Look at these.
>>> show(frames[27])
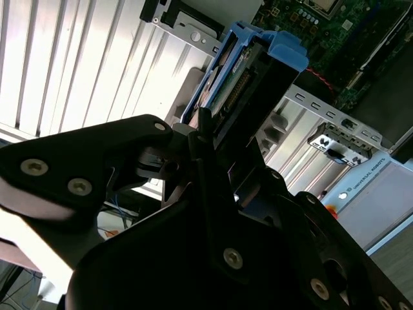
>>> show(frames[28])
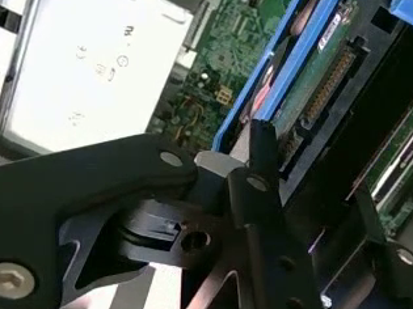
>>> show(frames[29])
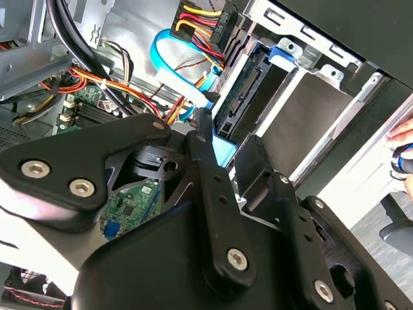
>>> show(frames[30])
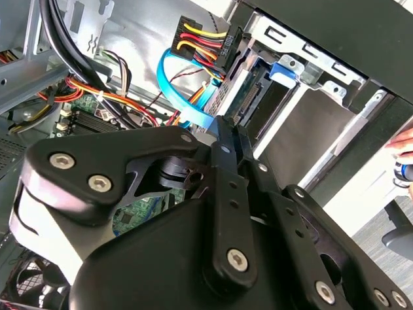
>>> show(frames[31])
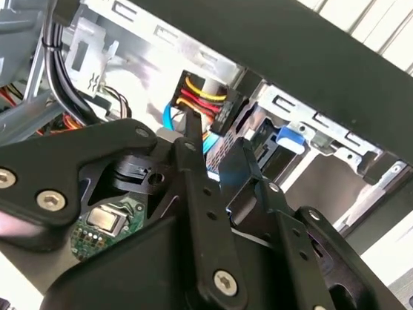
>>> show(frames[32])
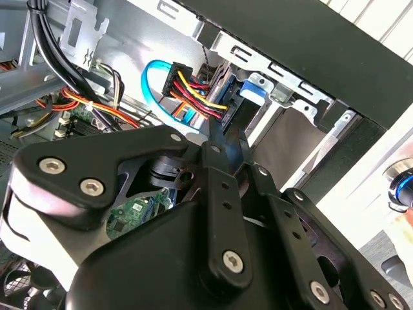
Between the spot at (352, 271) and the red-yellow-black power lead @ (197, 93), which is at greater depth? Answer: the red-yellow-black power lead @ (197, 93)
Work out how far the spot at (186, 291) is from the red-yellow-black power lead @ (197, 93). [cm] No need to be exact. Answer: about 13 centimeters
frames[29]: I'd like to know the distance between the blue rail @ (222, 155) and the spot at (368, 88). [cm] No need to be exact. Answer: about 11 centimeters
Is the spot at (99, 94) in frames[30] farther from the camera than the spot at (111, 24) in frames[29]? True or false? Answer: false
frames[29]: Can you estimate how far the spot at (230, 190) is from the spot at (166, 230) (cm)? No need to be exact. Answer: about 3 centimeters
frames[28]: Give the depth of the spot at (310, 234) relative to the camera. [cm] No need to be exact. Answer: about 14 centimeters
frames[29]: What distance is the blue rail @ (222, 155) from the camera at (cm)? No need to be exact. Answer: about 20 centimeters
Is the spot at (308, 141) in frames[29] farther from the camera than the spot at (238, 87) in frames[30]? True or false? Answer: true
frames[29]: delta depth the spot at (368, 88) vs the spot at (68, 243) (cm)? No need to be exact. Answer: about 10 centimeters
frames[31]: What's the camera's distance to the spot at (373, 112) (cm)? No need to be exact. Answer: about 15 centimeters
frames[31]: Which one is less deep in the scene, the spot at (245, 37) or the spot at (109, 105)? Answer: the spot at (245, 37)
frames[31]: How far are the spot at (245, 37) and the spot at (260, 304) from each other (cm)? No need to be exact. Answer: about 11 centimeters
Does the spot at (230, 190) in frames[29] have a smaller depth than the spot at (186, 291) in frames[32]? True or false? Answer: false
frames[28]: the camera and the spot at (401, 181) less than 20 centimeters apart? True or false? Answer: false
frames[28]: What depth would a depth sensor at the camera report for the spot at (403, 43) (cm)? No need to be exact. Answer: about 12 centimeters
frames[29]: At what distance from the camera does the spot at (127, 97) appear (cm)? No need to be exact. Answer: about 27 centimeters
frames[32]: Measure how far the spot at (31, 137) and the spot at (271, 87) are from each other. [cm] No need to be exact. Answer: about 34 centimeters
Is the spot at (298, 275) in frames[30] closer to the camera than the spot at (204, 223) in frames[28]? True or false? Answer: true
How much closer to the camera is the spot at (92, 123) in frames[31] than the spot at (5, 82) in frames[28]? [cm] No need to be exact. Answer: 7 centimeters
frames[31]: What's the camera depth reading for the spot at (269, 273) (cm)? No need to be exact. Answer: about 8 centimeters
